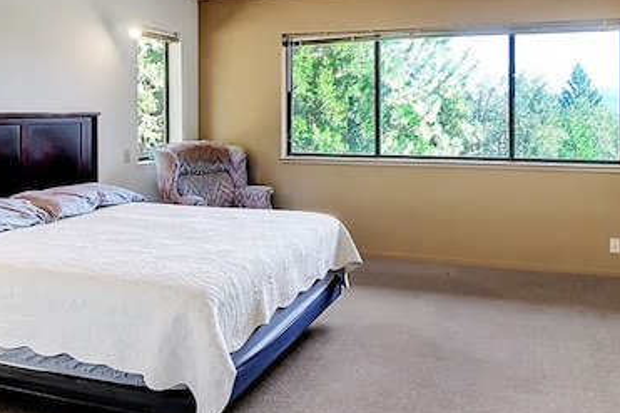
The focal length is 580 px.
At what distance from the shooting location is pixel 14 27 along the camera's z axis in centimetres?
392

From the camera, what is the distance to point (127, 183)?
5019mm

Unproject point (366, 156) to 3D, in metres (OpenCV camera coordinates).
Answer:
(0.53, -0.47, 5.28)

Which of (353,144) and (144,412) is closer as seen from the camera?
(144,412)

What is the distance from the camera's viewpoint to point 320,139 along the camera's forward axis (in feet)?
18.0

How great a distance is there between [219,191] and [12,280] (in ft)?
8.84

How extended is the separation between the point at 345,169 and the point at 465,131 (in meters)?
1.15

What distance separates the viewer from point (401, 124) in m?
5.11

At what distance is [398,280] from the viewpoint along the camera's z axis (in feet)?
15.0

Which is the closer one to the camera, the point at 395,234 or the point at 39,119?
the point at 39,119

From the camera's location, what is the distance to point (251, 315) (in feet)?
8.42

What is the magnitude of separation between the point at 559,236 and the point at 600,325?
3.95 ft

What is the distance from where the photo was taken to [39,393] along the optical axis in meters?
2.62

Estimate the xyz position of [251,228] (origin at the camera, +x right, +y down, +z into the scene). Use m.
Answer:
(-0.31, 0.11, 3.30)

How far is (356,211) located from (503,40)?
6.52 ft

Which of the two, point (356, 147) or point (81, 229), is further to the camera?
point (356, 147)

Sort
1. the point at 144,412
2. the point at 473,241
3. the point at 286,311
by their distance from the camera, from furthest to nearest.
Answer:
the point at 473,241 → the point at 286,311 → the point at 144,412

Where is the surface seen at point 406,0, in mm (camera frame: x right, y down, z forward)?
(842, -1791, 4828)

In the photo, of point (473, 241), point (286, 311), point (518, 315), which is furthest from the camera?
point (473, 241)

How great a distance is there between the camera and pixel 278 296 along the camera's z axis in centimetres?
282

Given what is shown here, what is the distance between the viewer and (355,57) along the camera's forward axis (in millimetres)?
5200

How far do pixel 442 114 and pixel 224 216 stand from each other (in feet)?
7.42

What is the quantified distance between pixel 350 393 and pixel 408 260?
243 centimetres
